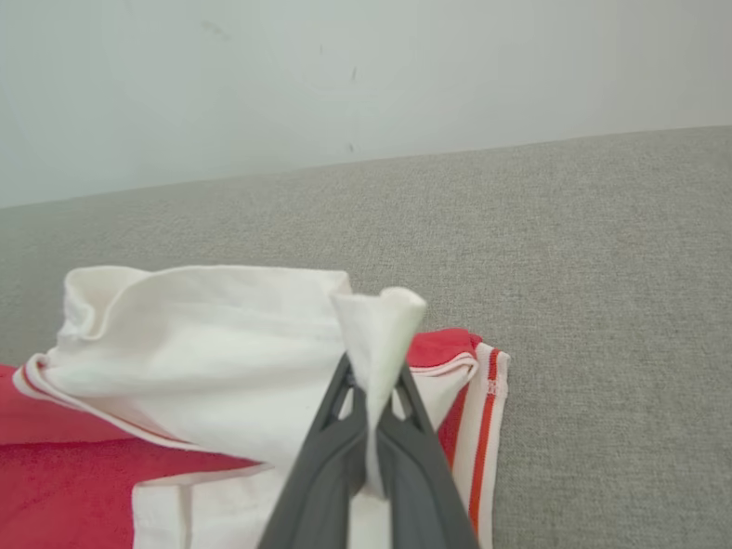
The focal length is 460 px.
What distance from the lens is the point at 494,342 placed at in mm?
206

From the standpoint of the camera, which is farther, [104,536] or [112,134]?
[112,134]

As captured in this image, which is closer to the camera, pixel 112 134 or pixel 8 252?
pixel 8 252

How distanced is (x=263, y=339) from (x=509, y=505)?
107 mm

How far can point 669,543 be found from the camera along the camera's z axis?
0.455 feet

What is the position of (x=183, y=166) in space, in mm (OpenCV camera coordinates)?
(-293, -172, 744)

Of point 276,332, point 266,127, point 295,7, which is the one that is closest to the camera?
point 276,332

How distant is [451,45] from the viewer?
54.4 centimetres

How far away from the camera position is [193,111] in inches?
26.32

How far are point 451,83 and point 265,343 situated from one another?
537mm

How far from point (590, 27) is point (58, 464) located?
0.603m

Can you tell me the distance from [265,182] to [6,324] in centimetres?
20.4

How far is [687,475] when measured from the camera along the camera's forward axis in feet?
0.498

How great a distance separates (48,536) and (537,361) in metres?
0.214

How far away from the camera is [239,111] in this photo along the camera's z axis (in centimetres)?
65.6

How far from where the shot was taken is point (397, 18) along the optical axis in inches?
21.00

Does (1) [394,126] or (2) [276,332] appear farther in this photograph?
(1) [394,126]

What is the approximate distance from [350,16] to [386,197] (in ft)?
1.093

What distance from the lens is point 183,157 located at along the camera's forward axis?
73.1 cm

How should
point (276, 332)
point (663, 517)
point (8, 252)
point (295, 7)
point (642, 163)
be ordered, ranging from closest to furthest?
point (276, 332), point (663, 517), point (642, 163), point (8, 252), point (295, 7)

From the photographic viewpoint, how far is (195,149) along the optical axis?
713mm

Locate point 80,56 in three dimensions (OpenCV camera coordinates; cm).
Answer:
(-39.4, -30.0, 63.8)

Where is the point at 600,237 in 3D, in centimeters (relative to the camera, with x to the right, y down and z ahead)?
(12.7, -2.0, 24.7)
